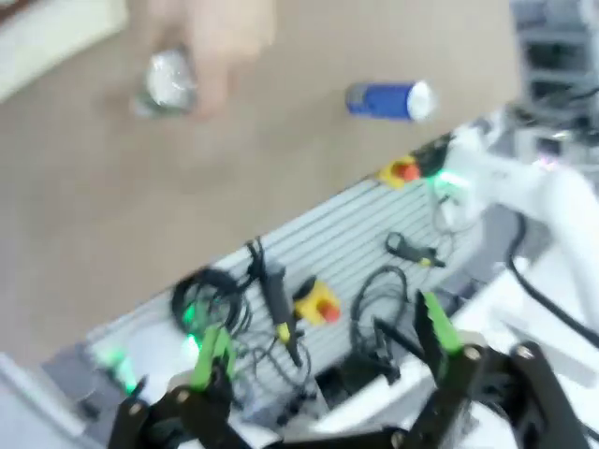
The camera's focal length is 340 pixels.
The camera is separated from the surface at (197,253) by 454 mm.
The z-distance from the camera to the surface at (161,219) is 412 mm.
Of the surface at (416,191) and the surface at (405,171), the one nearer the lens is the surface at (405,171).
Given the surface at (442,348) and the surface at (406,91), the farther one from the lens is the surface at (406,91).
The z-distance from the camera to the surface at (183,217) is 427 mm.
